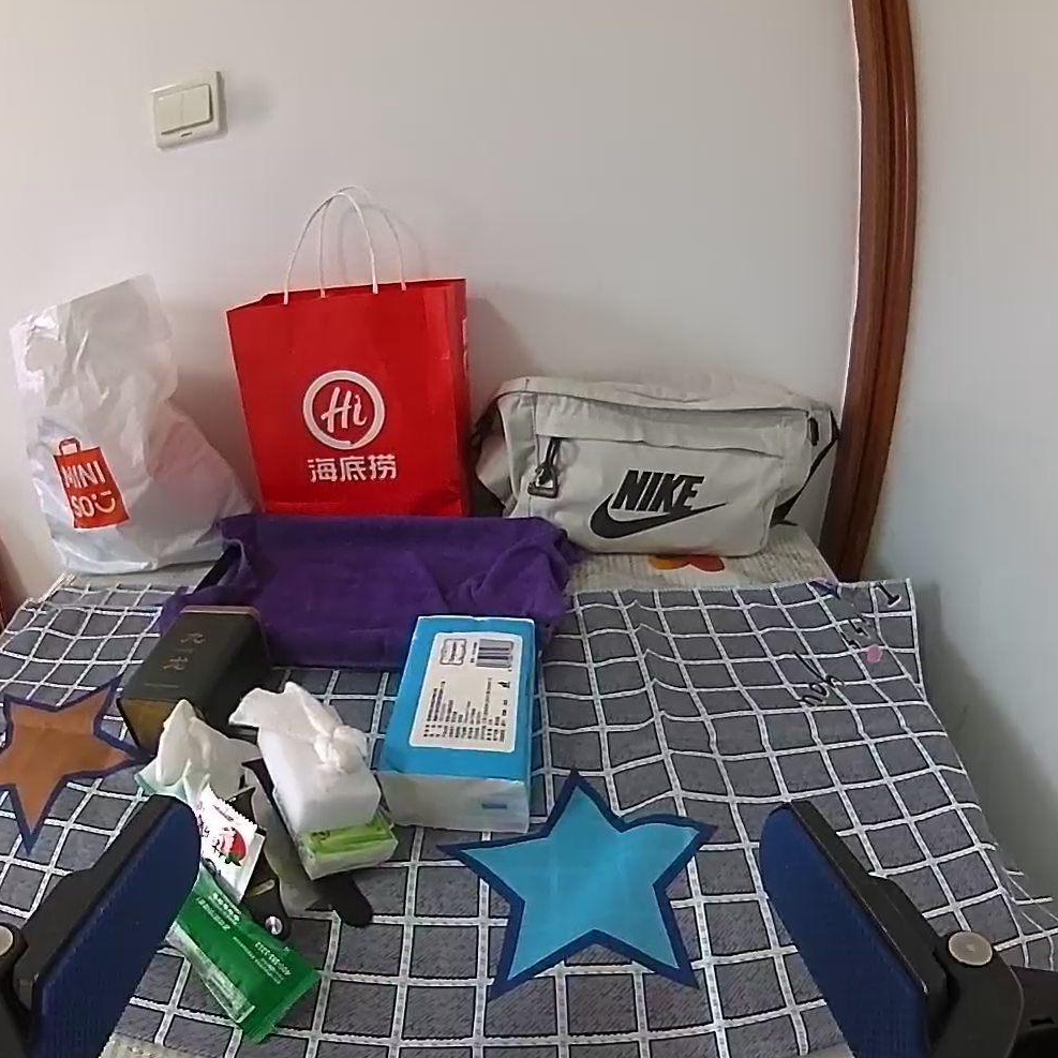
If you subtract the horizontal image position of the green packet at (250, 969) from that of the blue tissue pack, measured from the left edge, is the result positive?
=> yes
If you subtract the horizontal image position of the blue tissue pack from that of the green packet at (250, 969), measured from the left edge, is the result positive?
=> no
